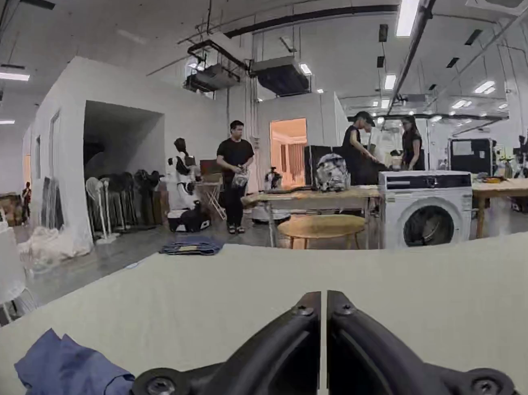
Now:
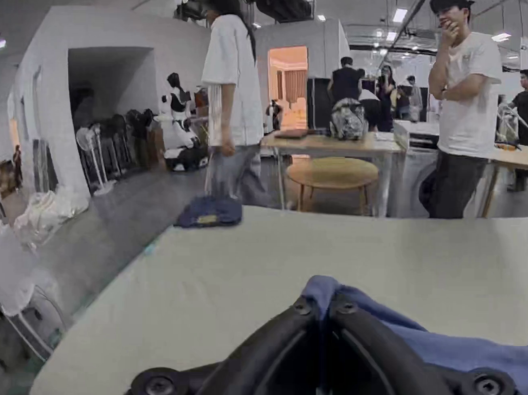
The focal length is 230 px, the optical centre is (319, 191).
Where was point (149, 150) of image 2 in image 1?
[153, 209]
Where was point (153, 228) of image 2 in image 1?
hidden
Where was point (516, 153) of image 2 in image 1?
[504, 184]
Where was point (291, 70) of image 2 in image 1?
[293, 144]
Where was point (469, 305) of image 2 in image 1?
[441, 313]
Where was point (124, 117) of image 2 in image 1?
[133, 176]
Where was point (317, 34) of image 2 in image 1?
[314, 106]
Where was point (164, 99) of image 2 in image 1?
[170, 162]
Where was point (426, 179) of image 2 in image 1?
[410, 220]
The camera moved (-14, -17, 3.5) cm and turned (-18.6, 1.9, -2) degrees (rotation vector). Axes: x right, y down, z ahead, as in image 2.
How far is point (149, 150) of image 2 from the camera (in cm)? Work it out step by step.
Match in image 1: (153, 209)
Lens distortion: too large to triangulate
Estimated depth: about 355.9 cm
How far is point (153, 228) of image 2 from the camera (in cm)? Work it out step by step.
Match in image 1: hidden, so can't triangulate
Estimated depth: about 187.0 cm
